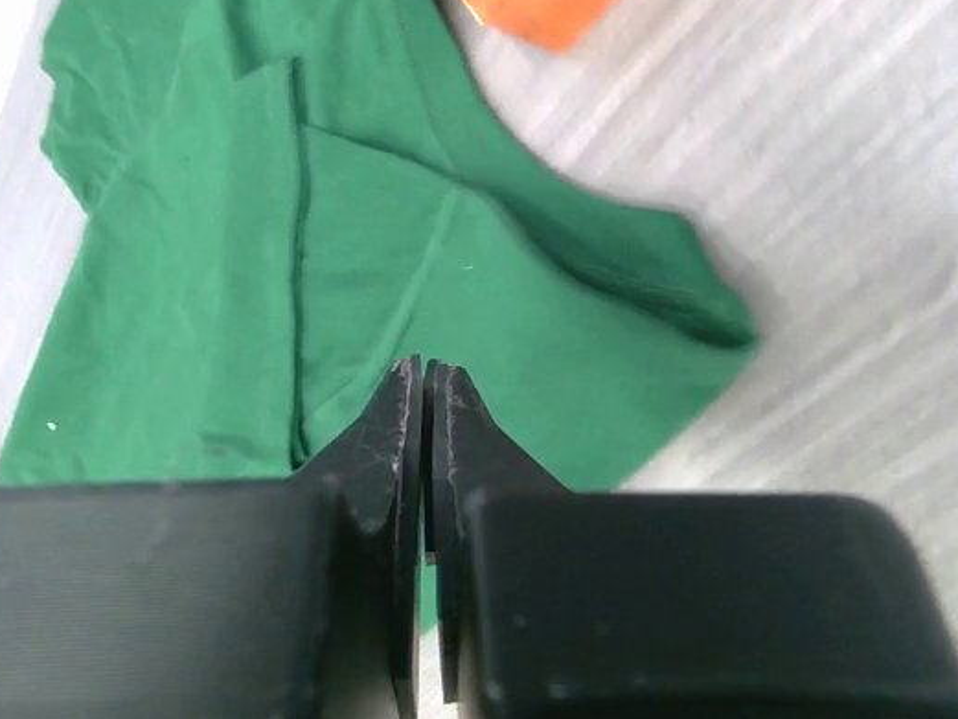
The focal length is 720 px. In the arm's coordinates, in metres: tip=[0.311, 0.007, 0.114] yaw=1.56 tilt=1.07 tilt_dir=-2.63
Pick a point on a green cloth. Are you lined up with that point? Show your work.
Green cloth: pixel (309, 199)
Where the gripper would land if lowered vertically: (650, 355)
Error right in the image ≈ -0.148 m
Error up in the image ≈ 0.058 m
Image right, in the arm's axes = (cos(yaw), sin(yaw)) = (cos(1.56), sin(1.56)) = (0.011, 1.000)
Image up, in the arm's axes = (-sin(yaw), cos(yaw)) = (-1.000, 0.011)
Move = error right · image right + error up · image up = -0.148 · (0.011, 1.000) + 0.058 · (-1.000, 0.011) = (-0.060, -0.147) m
Target = tip + move = (0.311, 0.007) + (-0.060, -0.147) = (0.251, -0.140) m
Distance to move = √((-0.060)² + (-0.147)²) = 0.159 m
Lined up (within 0.02 m)? 0.159 ≥ 0.02, so no
